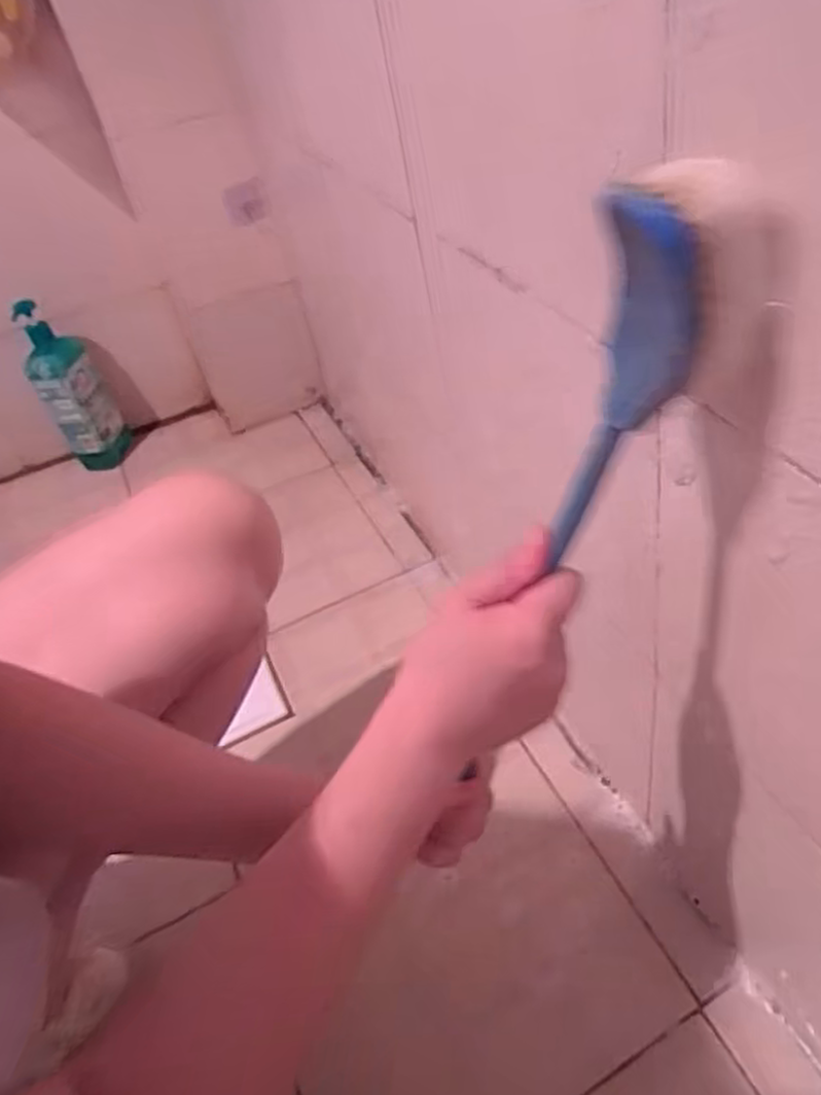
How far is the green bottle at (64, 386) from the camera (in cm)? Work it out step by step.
Edge pixels: (21, 299), (115, 467)
True size ≈ 30.1 cm
Size in pixels = √((115 − 21)² + (467 − 299)²) = 193 px
Focal length ≈ 760 px
Depth = focal length × true size ÷ size in pixels = 760 × 30.1 ÷ 193 = 118.5 cm
